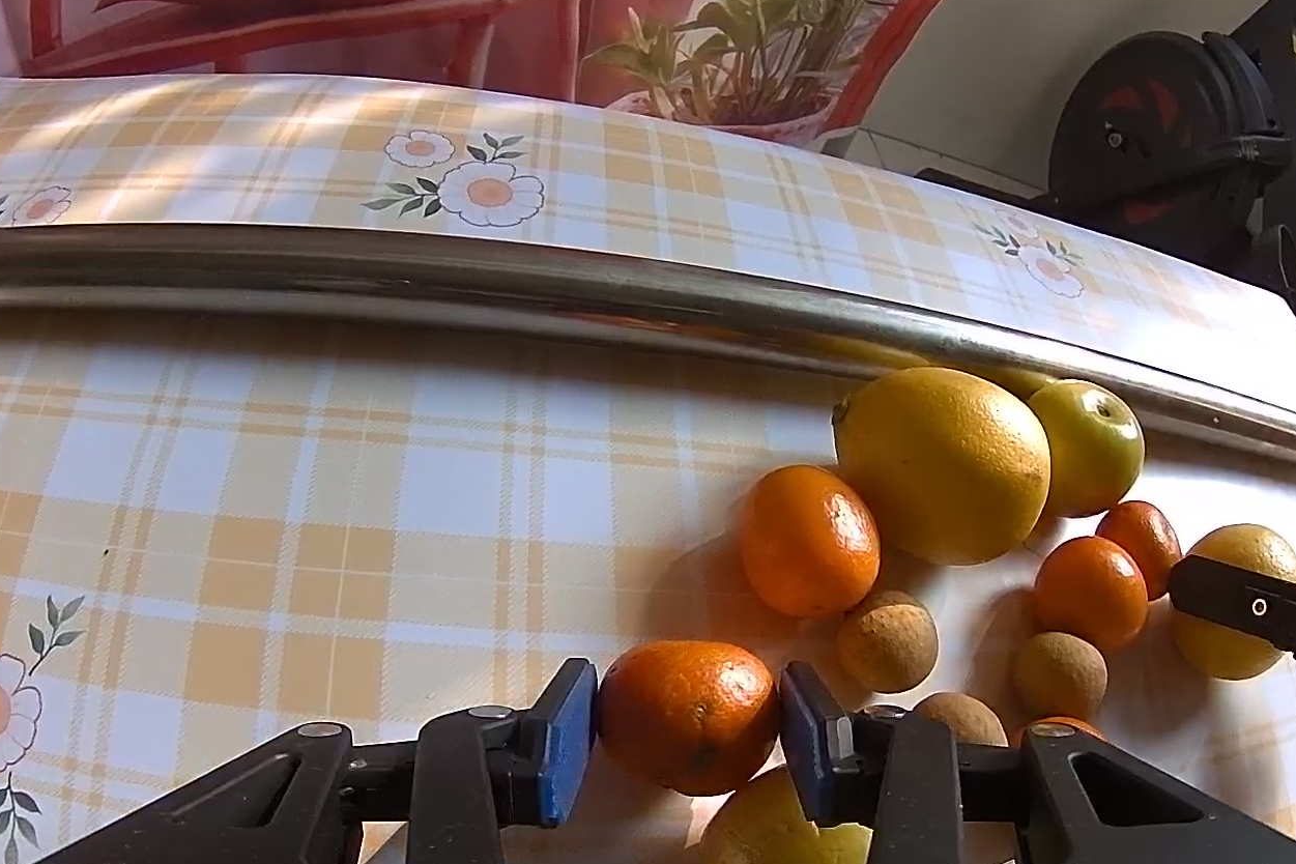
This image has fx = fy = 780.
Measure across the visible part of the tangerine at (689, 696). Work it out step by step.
True size: about 3.0 cm
Endpoints: (689, 640), (689, 796)
Apparent size = 796 - 640 = 156 px
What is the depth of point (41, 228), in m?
0.167
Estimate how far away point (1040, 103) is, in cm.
122.3
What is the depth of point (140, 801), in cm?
13.2
